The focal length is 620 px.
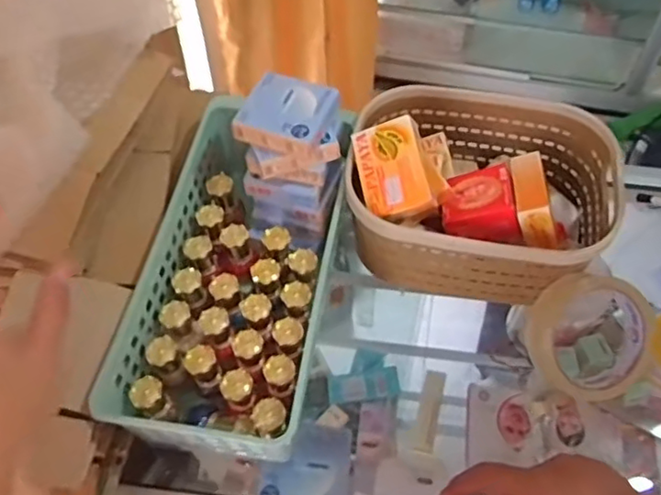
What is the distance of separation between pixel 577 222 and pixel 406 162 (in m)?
0.182

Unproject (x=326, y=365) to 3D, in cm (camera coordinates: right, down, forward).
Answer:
(-0.6, 18.3, 96.3)

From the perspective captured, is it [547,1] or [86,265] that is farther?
[547,1]

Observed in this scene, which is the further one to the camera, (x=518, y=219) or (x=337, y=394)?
(x=337, y=394)

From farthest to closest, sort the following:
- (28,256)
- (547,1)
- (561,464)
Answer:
(547,1) → (28,256) → (561,464)

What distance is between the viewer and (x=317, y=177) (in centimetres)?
50.6

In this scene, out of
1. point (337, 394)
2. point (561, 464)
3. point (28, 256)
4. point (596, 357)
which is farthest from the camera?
point (337, 394)

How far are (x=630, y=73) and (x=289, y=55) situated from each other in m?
1.131

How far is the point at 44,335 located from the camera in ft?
1.207

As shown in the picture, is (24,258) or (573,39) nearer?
(24,258)

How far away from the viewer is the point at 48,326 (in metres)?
0.372

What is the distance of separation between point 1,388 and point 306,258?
23.0 cm

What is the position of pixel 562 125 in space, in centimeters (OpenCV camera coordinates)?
(20.4, -10.8, 53.4)

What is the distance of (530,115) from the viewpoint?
548 millimetres

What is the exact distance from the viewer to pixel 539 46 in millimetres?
1915

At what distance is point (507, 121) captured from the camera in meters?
0.553

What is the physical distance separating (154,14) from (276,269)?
23.3cm

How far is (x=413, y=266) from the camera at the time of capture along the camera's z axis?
20.05 inches

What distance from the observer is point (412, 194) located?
47.0cm

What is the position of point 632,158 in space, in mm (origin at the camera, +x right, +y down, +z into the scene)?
(894, -265, 1793)

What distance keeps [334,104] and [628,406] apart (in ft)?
1.603

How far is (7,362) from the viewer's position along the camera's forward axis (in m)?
0.347

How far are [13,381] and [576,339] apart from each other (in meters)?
0.557
